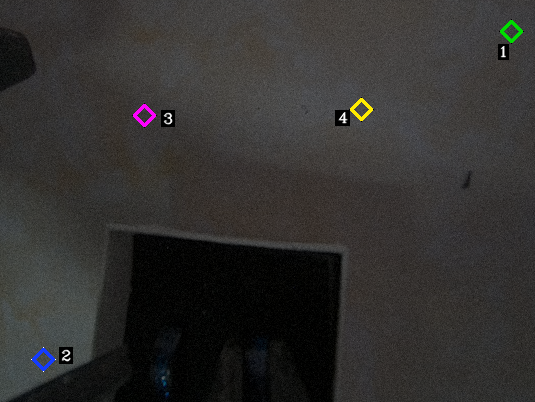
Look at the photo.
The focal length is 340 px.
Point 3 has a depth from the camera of 15.1 cm.
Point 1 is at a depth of 11.7 cm.
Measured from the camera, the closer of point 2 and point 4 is point 4.
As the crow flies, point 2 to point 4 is 16.9 cm.
